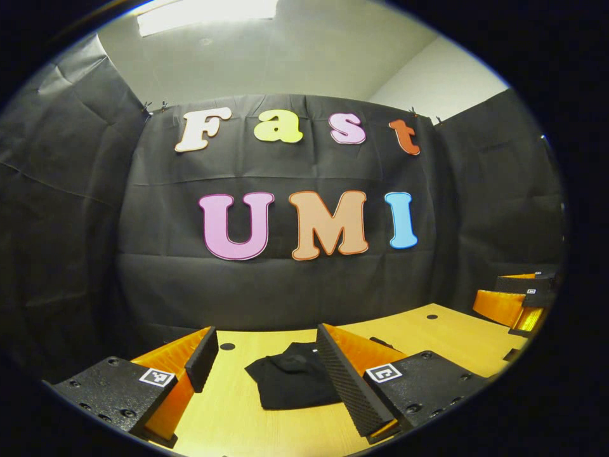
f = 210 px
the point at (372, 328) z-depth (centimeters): 66.3
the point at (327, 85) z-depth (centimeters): 183.5
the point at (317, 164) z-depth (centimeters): 81.8
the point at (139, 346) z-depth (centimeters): 52.8
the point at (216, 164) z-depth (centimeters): 76.4
